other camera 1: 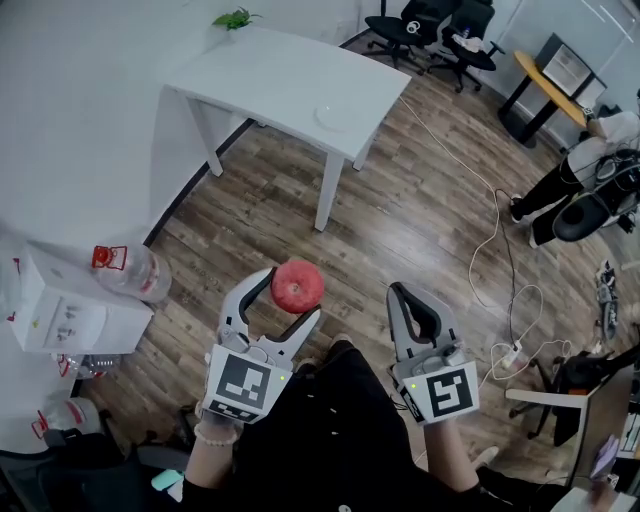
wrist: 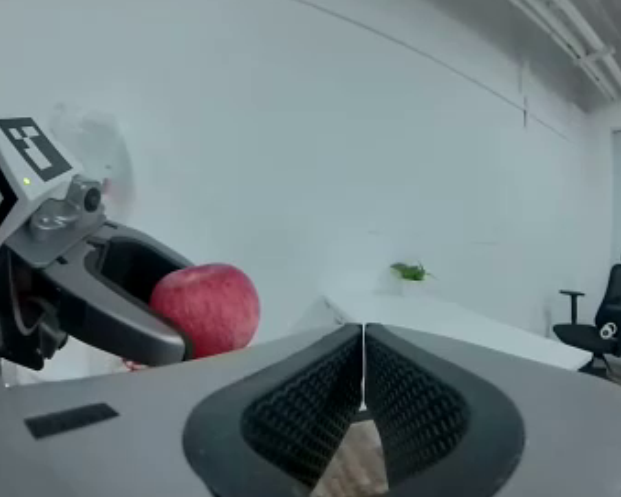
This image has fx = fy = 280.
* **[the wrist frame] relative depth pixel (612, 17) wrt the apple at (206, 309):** 0.82 meters.
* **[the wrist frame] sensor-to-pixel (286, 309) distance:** 1.30 meters.
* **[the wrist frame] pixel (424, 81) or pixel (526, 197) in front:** Pixel (424, 81).
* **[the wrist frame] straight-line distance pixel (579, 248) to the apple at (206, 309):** 3.28 meters.
